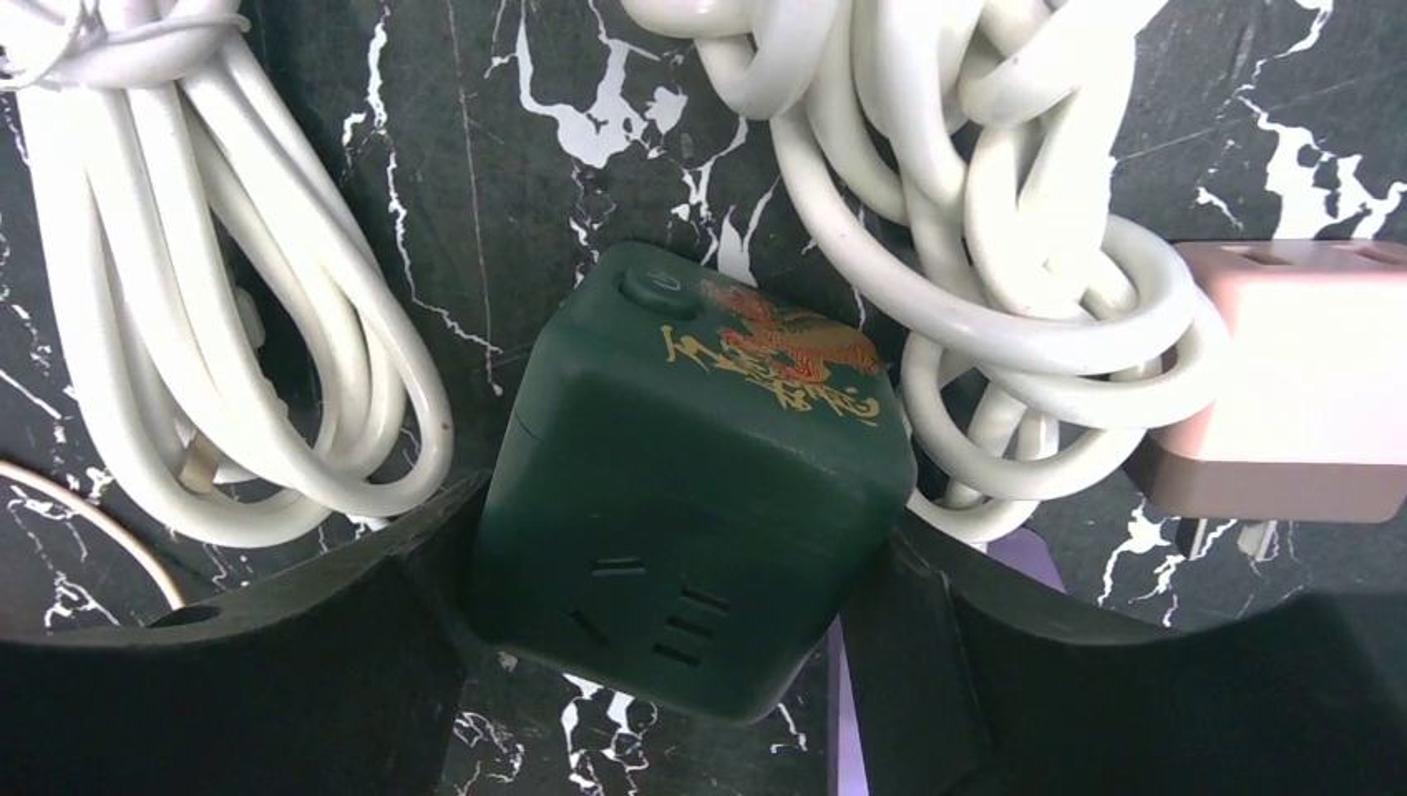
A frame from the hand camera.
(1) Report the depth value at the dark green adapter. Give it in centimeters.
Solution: 10.0
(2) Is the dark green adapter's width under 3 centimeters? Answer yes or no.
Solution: no
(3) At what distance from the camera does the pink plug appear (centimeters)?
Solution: 11.8
